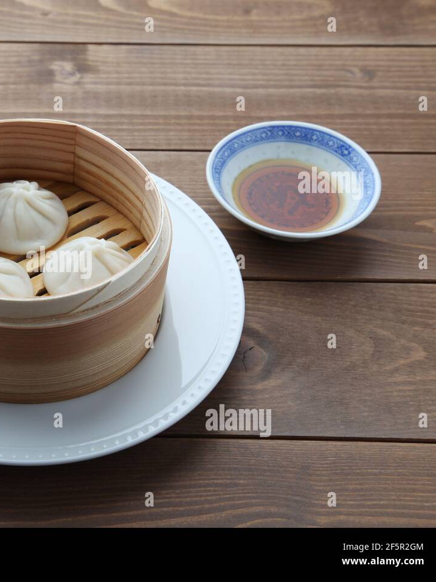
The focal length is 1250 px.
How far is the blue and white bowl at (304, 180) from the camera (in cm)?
71.7
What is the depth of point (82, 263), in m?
0.61
